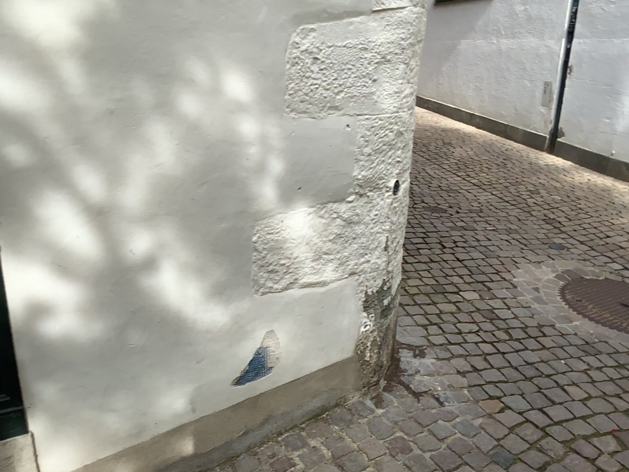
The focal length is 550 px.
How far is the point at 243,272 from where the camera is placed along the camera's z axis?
1.78 metres

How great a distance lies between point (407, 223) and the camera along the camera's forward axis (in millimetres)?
4149

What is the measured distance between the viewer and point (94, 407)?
1.60m

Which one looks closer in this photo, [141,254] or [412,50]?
[141,254]

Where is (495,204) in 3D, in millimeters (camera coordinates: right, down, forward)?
(1592, -275, 4865)

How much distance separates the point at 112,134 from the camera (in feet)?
4.63

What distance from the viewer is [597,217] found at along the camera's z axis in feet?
15.4

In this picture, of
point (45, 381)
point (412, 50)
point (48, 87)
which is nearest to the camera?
point (48, 87)

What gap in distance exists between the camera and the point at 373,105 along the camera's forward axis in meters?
1.89

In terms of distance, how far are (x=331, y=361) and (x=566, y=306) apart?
172 cm

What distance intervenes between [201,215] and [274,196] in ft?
0.83

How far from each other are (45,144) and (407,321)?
2.04 metres

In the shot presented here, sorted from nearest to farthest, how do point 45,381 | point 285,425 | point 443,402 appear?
1. point 45,381
2. point 285,425
3. point 443,402

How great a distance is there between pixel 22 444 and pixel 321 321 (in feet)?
3.35

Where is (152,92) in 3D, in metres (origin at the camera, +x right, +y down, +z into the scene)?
(-0.42, -0.37, 1.44)

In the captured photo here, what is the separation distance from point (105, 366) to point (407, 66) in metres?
1.38

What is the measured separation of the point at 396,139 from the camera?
201 cm

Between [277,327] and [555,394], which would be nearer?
[277,327]

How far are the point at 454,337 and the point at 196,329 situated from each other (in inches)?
58.9

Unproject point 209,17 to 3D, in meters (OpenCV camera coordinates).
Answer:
(-0.28, -0.58, 1.47)

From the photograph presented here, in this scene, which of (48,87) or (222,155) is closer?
(48,87)

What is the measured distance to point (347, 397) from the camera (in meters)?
2.25

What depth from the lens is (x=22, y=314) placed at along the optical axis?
1.40 metres
